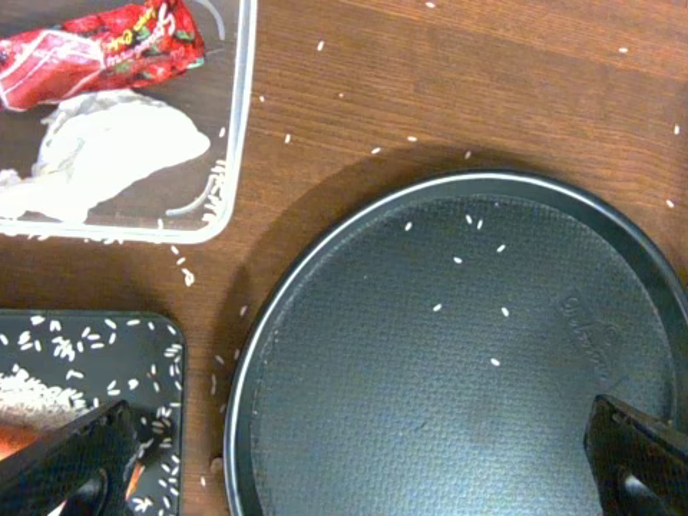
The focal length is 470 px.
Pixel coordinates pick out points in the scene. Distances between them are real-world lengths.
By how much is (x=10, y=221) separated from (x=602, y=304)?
412 mm

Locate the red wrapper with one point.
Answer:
[79,50]

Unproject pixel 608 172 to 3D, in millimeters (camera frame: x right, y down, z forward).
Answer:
(209, -67, 356)

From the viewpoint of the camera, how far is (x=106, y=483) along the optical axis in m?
0.09

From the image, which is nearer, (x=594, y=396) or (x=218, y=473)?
(x=218, y=473)

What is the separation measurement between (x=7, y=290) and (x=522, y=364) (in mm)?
347

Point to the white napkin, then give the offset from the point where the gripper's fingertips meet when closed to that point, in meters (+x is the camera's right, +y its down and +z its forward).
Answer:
(108, 149), offset (-0.143, -0.098, 0.187)

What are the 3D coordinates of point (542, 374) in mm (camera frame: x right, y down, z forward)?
(150, 88, 343)

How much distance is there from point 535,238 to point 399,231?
106mm

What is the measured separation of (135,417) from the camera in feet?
0.98

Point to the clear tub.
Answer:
[237, 159]

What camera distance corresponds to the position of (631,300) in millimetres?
354

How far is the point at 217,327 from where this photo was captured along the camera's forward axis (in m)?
0.31

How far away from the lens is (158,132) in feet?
0.95

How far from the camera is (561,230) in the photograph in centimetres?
34.4

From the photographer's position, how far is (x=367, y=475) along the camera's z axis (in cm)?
32.2

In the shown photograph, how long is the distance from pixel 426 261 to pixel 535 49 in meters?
0.18

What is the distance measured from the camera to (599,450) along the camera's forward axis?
8.9 cm

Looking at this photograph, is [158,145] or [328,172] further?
[328,172]
